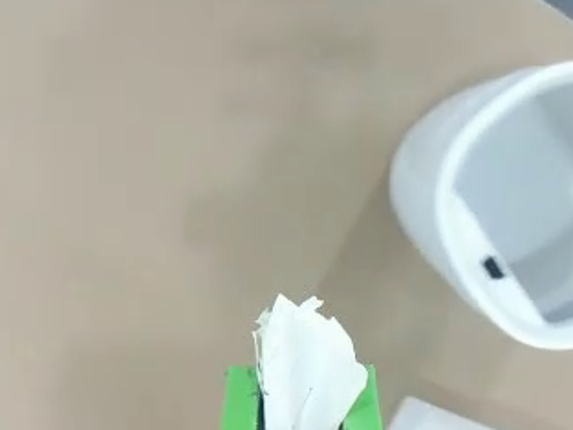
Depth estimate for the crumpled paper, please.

Roughly 13.2 cm.

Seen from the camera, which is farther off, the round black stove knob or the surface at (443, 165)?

I can't find the round black stove knob in this picture.

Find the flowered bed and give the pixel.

I can't answer that: there isn't a flowered bed in the photo.

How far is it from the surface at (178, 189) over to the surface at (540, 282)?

24.1 cm or so.

